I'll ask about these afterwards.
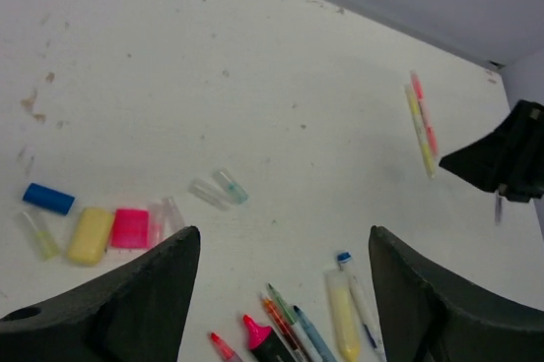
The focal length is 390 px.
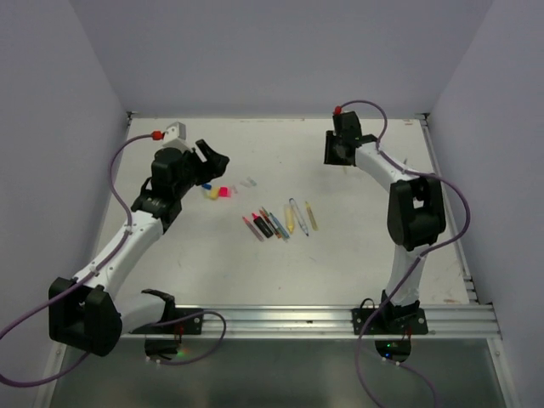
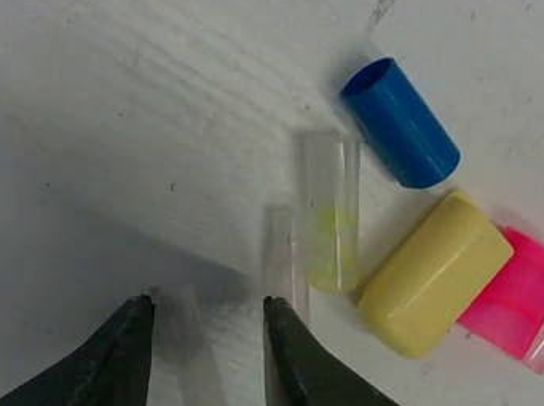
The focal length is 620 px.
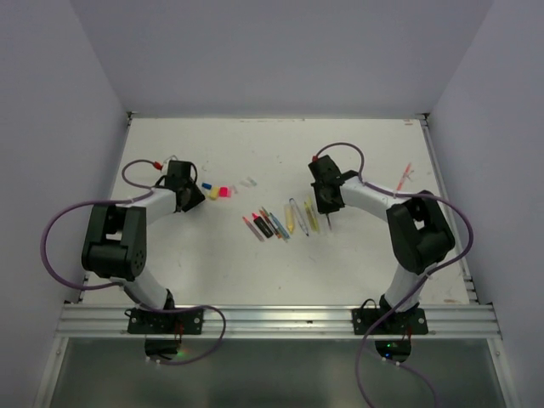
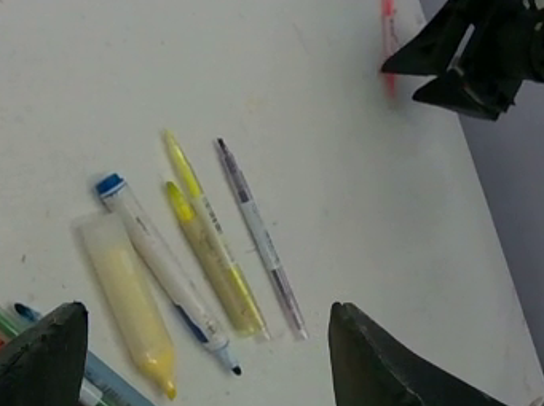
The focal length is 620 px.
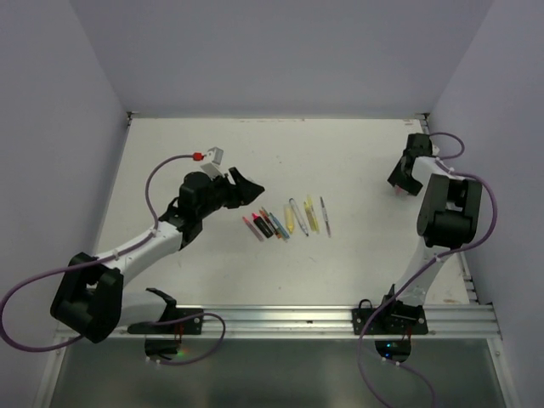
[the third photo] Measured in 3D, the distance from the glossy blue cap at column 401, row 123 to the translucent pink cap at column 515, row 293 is 6 centimetres.
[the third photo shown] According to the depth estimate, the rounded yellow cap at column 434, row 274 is 15 centimetres from the camera.
